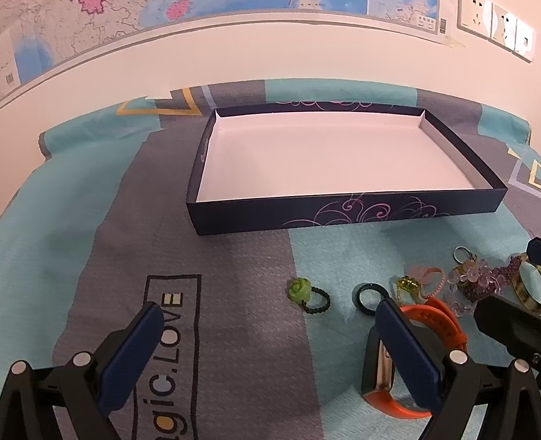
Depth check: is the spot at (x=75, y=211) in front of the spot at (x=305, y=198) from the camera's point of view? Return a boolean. false
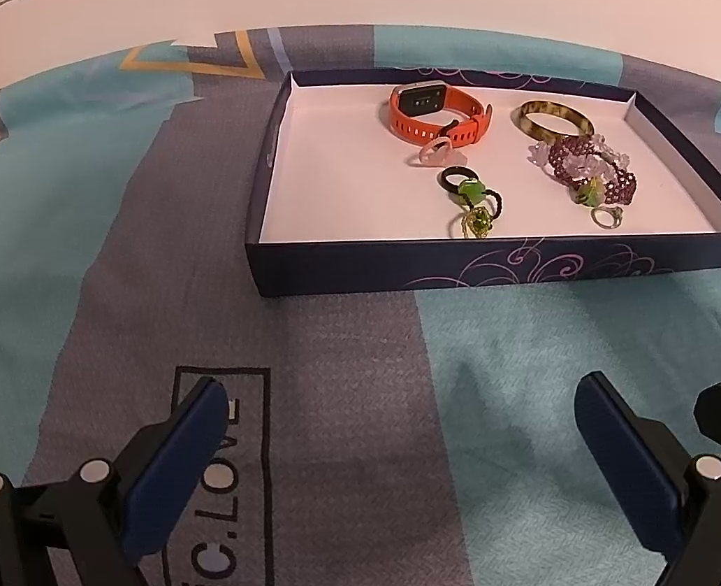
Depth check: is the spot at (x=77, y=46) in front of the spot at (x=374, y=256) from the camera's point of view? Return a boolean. false
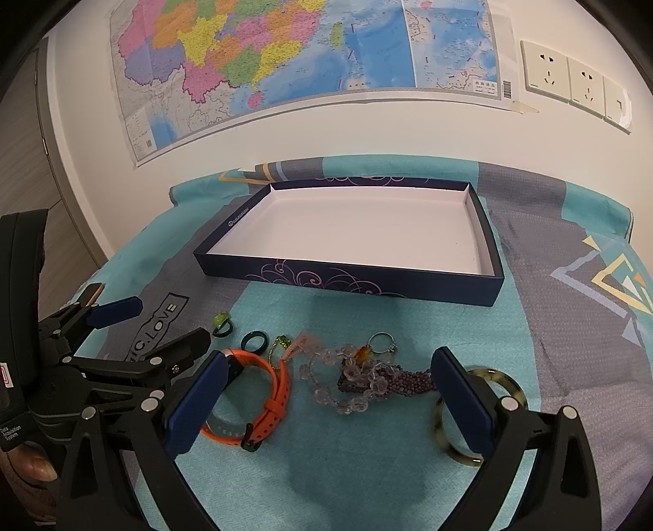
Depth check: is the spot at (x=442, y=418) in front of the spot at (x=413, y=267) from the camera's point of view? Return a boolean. true
